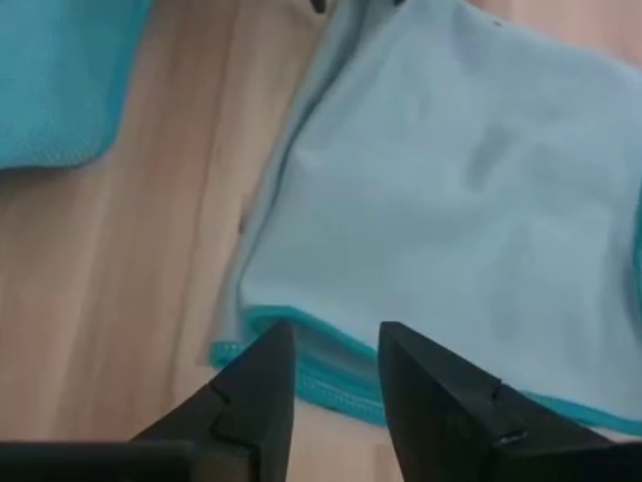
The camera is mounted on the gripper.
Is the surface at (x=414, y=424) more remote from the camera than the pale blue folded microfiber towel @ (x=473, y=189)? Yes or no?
No
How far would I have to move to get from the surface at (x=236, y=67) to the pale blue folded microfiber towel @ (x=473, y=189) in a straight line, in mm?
117 millimetres
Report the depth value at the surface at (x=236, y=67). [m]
0.213 metres
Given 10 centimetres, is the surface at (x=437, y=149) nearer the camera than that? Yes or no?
No
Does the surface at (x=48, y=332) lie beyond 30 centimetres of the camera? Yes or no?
No
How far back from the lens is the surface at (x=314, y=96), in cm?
21.9 centimetres
